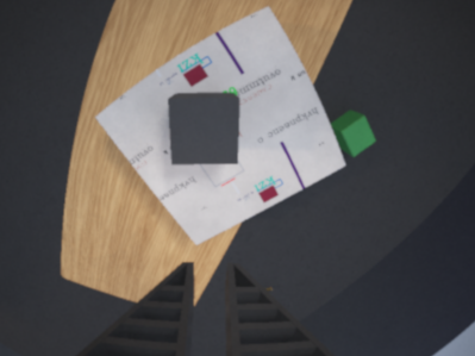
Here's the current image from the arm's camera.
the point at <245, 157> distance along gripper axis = 0.141 m
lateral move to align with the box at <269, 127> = 0.045 m right
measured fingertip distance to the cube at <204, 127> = 0.101 m
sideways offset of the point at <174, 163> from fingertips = 0.025 m left
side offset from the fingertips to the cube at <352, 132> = 0.138 m right
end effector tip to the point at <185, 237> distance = 0.239 m
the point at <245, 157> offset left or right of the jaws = 0.027 m right
